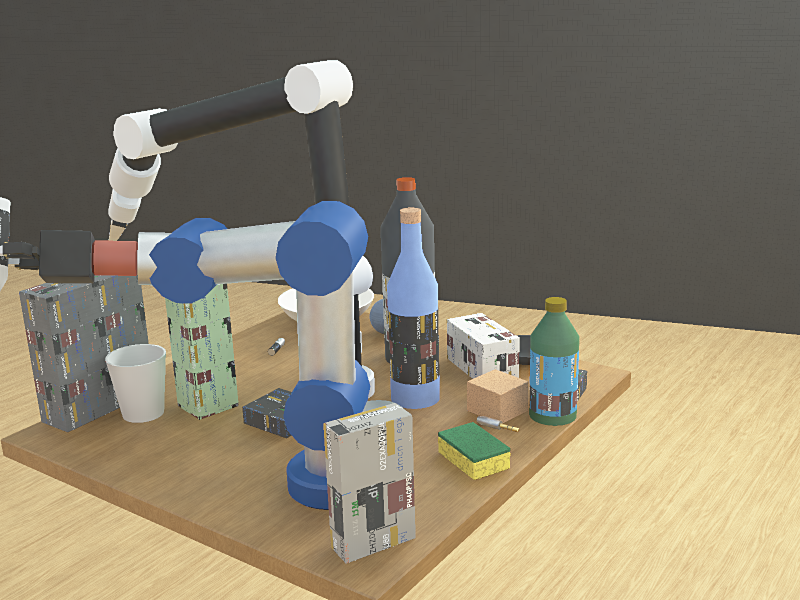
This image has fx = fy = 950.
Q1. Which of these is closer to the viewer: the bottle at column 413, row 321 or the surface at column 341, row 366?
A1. the surface at column 341, row 366

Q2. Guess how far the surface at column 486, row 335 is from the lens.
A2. 1.52 m

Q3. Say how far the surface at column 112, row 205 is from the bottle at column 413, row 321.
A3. 0.56 m

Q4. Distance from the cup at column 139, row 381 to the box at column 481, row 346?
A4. 0.52 m

